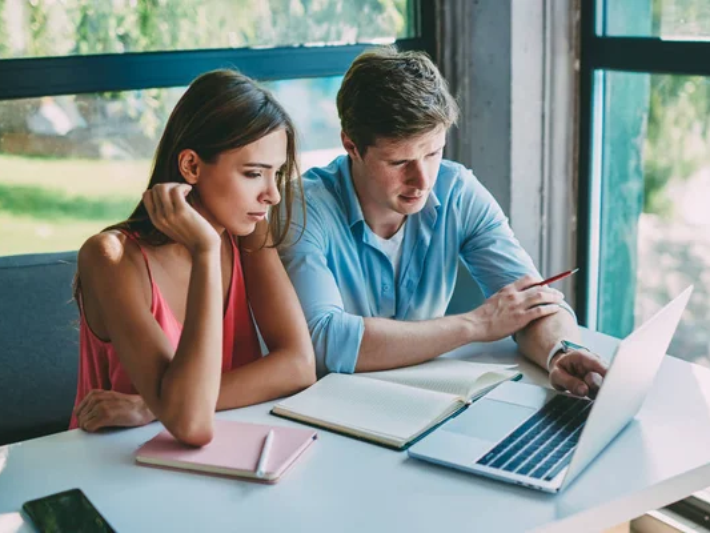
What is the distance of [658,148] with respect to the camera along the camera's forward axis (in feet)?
8.24

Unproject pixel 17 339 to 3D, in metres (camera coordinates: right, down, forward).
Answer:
(-0.75, 0.16, 2.03)

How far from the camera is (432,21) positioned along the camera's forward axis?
2903 mm

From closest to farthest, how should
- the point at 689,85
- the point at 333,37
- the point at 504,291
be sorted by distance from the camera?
the point at 504,291 → the point at 689,85 → the point at 333,37

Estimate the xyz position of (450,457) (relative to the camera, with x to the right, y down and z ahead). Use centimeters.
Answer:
(13, 26, 123)

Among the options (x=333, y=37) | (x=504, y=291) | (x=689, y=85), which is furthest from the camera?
(x=333, y=37)

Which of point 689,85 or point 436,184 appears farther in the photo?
point 689,85

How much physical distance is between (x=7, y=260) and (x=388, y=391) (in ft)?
3.44

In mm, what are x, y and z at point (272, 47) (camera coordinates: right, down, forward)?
(-242, -643, 2687)

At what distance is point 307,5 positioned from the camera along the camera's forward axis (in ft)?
8.94

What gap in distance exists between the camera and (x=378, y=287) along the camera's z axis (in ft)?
6.42

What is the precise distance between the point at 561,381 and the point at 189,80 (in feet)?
4.93

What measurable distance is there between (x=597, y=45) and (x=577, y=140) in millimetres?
281

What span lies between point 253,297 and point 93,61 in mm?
1100

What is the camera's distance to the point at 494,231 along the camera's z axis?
2000 millimetres

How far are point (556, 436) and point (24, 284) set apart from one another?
1.28 metres

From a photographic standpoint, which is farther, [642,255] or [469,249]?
[642,255]

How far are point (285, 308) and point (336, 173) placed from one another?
448 mm

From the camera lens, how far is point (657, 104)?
97.9 inches

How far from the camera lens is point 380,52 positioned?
1.89 meters

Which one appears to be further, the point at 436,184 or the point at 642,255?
the point at 642,255

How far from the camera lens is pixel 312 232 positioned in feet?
5.98

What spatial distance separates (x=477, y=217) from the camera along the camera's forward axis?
2005 millimetres
